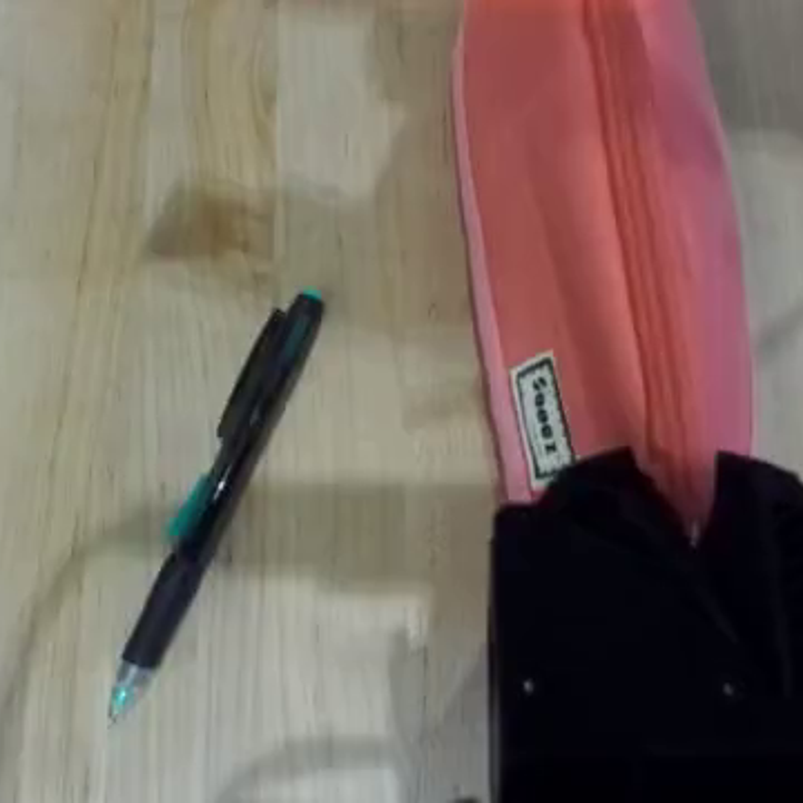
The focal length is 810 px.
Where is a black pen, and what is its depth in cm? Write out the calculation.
Pixel: (215, 496)
Opposite edges: (109, 716), (309, 290)
Span in pixels = √((309 − 109)² + (716 − 290)²) = 471 px
Actual span ≈ 14.7 cm
Depth = focal length × actual span ÷ span in pixels = 810 × 14.7 ÷ 471 = 25.3 cm
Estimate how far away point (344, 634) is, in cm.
25.8
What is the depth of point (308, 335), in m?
0.272
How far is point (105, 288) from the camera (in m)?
0.278
